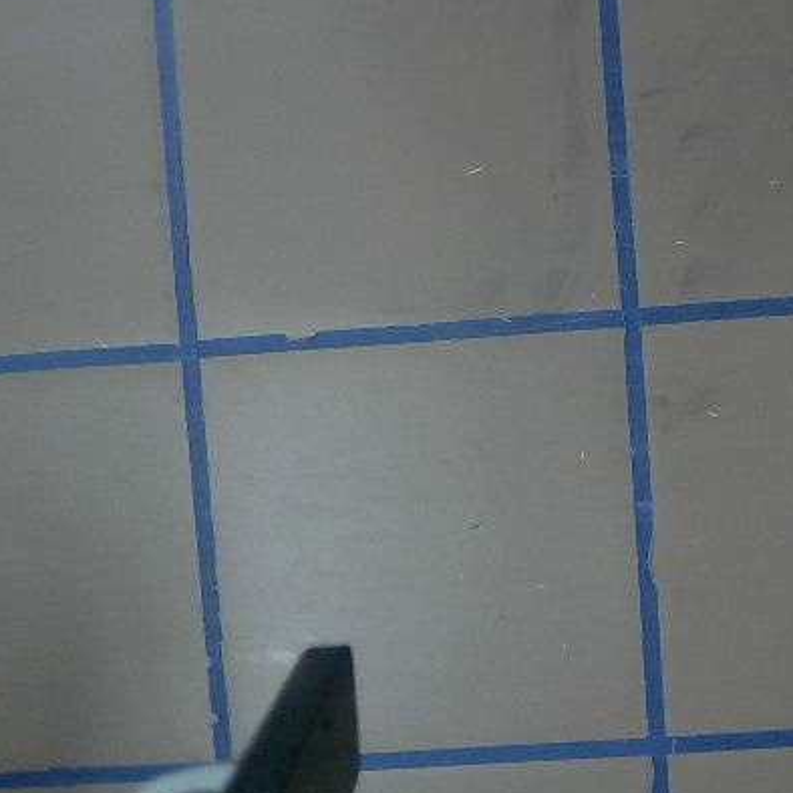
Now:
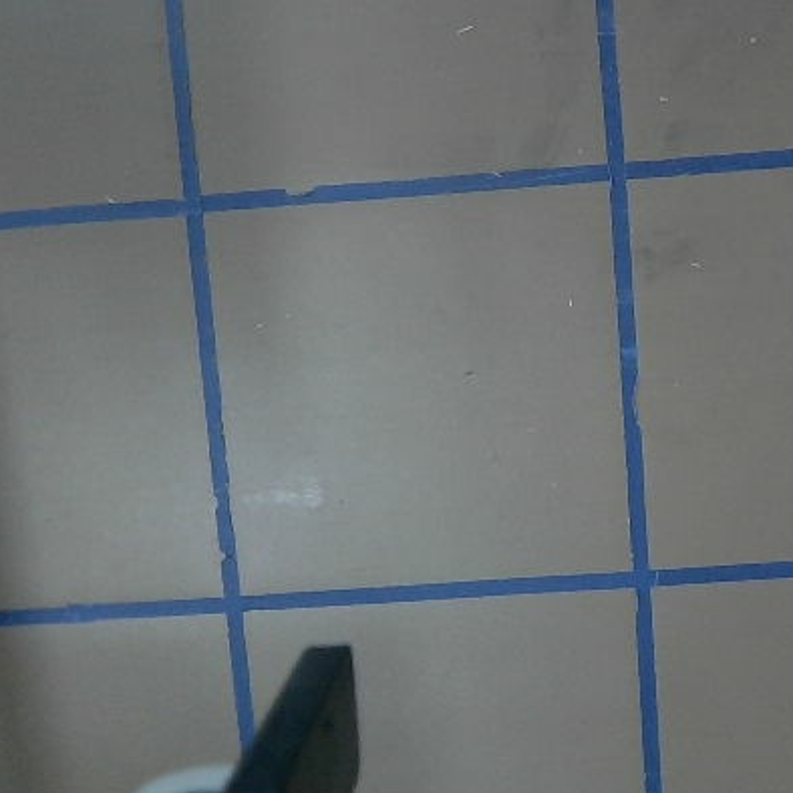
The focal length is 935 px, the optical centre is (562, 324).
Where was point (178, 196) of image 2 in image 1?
[173, 340]
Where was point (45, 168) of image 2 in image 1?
[36, 311]
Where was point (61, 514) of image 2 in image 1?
[44, 672]
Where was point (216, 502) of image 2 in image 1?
[208, 661]
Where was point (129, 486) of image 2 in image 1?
[117, 643]
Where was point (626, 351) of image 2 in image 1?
[642, 504]
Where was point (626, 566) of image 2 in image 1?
[641, 733]
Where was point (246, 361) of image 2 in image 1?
[242, 512]
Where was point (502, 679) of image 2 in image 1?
out of view
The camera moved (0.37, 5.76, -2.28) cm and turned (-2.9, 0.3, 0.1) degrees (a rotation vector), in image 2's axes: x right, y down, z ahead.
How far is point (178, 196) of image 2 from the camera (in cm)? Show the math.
In image 1: (173, 340)
Lens distortion: small
Without the rotation = (173, 340) rotated by (2.9, -0.3, -0.1) degrees = (167, 293)
Shift in y = 293 - 196 = 97 px
Pixels from centre = 293 - 324 = -31 px
Depth = (focal length * move down - pixels from centre * move ahead) / shift = (935 * 5.76 - (-31) * (-2.28)) / 97 = (5385.6 - 70.68) / 97 = 5314.92 / 97 = 54.8 cm
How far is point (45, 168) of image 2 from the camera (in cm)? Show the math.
In image 1: (36, 311)
Lens distortion: small
Without the rotation = (36, 311) rotated by (2.9, -0.3, -0.1) degrees = (28, 264)
Shift in y = 264 - 168 = 96 px
Pixels from centre = 264 - 324 = -60 px
Depth = (focal length * move down - pixels from centre * move ahead) / shift = (935 * 5.76 - (-60) * (-2.28)) / 96 = (5385.6 - 136.8) / 96 = 5248.8 / 96 = 54.7 cm
